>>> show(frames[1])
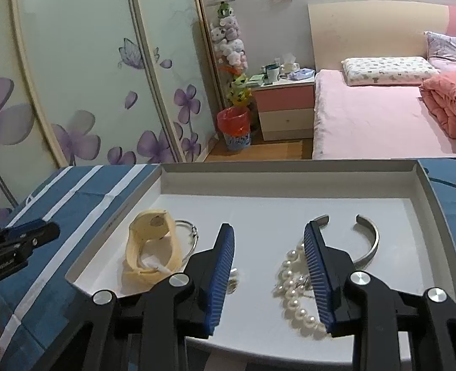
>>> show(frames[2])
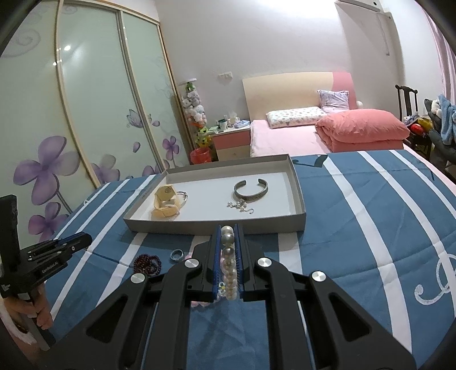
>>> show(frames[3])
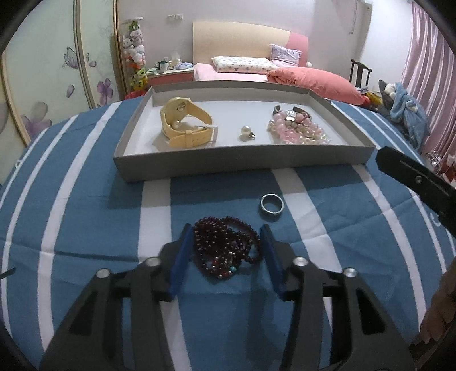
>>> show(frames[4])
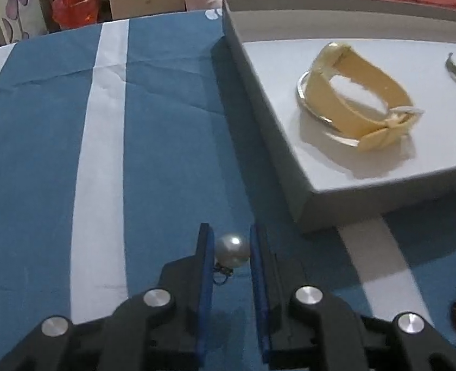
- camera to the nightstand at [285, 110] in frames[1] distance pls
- about 1.823 meters
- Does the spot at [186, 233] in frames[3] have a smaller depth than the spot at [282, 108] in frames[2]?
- yes
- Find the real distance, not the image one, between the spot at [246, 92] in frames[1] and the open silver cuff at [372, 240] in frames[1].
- about 1.918 meters
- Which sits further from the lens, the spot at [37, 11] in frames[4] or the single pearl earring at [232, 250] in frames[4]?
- the spot at [37, 11] in frames[4]
